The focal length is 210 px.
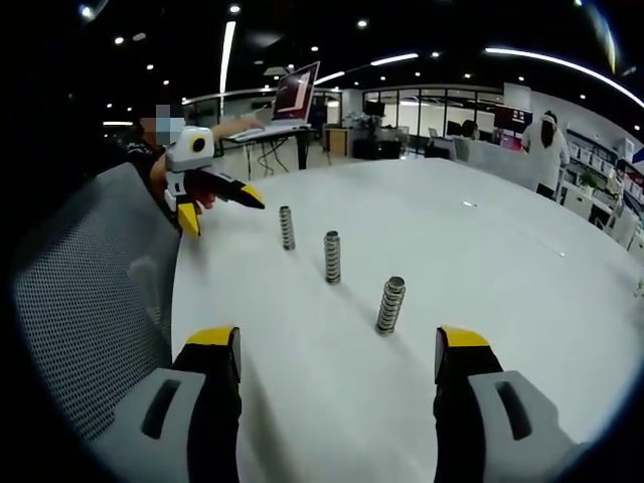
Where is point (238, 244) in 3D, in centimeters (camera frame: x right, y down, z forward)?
(-13.8, 0.7, 30.6)

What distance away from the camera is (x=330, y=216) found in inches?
14.87

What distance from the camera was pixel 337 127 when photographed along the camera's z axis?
4859 millimetres

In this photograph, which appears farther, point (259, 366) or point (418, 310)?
point (418, 310)

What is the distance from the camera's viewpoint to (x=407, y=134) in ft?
15.399

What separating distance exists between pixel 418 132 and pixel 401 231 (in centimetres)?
558.4

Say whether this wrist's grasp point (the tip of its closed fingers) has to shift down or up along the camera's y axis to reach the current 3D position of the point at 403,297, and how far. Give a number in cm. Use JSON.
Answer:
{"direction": "up", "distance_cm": 2.0}

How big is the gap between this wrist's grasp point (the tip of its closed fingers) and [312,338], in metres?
0.051

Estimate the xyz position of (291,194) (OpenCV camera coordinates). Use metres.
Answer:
(-0.091, -0.106, 0.497)

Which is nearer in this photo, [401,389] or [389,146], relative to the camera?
[401,389]

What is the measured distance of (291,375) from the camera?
135mm

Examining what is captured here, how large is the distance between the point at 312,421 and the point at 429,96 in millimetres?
6131

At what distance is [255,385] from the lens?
4.94 inches

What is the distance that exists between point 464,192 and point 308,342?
22.77 inches

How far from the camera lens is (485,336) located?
0.476 ft

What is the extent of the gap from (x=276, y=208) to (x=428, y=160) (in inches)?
34.20

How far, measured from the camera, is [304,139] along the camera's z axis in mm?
878

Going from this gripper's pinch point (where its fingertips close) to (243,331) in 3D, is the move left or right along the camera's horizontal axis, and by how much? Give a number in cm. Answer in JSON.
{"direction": "left", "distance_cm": 8.3}

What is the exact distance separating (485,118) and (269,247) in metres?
5.670

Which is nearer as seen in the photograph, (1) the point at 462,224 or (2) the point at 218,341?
(2) the point at 218,341

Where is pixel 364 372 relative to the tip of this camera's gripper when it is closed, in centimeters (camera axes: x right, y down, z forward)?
(2.3, 3.9, 1.1)

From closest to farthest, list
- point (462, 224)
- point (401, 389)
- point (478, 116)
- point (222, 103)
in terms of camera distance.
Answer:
point (401, 389), point (462, 224), point (478, 116), point (222, 103)

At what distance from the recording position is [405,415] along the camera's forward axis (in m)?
0.101

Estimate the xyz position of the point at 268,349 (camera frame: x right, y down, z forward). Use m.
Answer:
(-0.051, 0.092, 0.156)

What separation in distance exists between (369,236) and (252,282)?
178 mm

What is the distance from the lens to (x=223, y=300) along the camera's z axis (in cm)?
20.4

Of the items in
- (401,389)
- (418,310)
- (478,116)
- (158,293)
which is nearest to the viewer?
(401,389)
